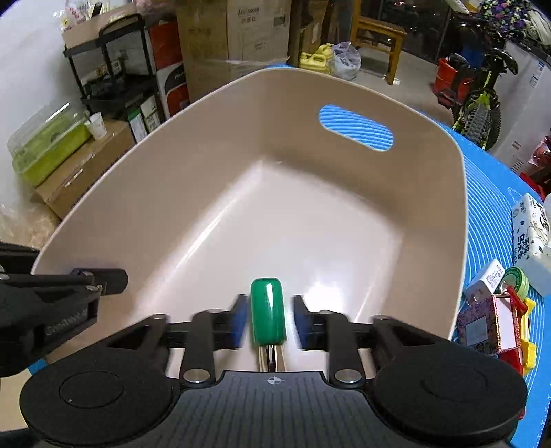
Query: Depth of the spot at pixel (82,213) from the viewer? [mm] Answer in JSON.
Result: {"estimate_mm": 125}
Query: Work out how far the small boxes at (489,322) is from the spot at pixel (56,202). [mm] Answer in JSON.
Result: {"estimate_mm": 1001}
